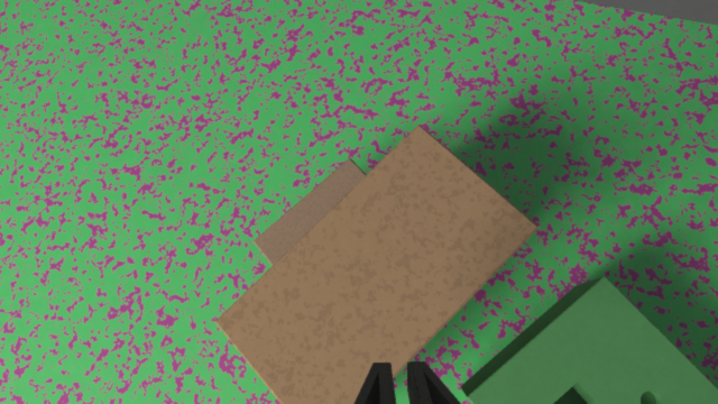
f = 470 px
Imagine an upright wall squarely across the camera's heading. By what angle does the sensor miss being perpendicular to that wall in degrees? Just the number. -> 18
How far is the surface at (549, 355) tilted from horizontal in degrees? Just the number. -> 0
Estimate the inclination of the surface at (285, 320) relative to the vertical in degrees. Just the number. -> 90
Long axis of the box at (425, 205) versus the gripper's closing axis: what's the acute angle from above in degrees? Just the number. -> 43
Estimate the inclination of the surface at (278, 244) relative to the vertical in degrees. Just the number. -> 90
